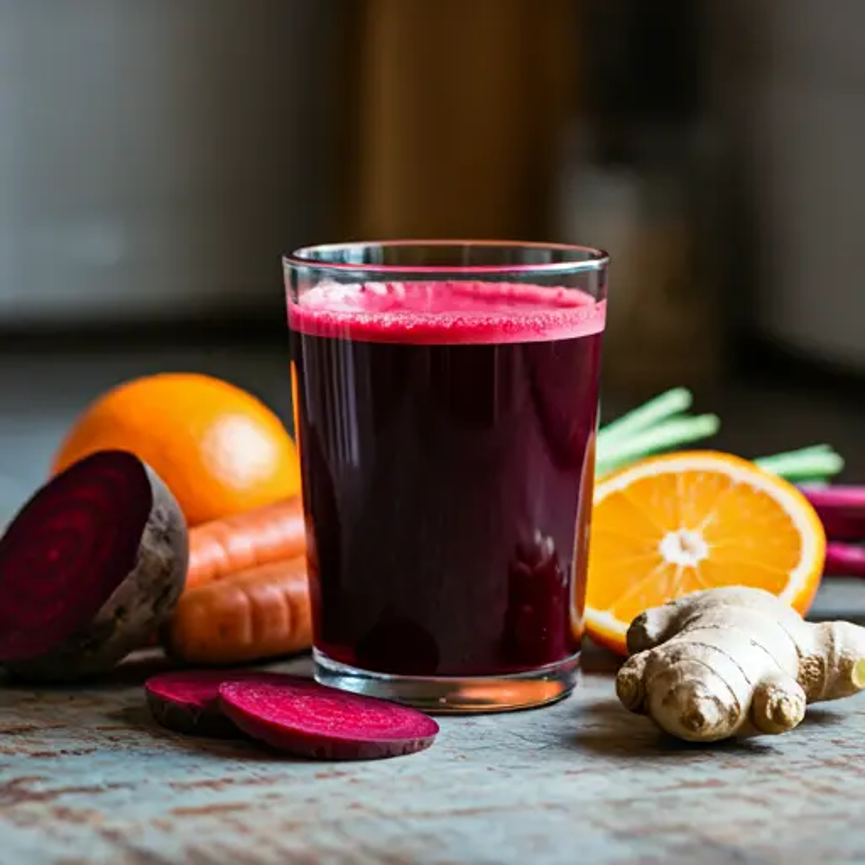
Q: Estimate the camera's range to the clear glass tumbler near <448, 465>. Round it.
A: That's 0.68 m.
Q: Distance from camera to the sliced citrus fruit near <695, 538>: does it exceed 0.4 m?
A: Yes
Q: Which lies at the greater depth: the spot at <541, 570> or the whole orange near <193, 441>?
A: The whole orange near <193, 441> is farther.
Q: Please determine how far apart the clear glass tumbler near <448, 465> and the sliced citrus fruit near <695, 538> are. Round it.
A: Roughly 0.11 m in a straight line.
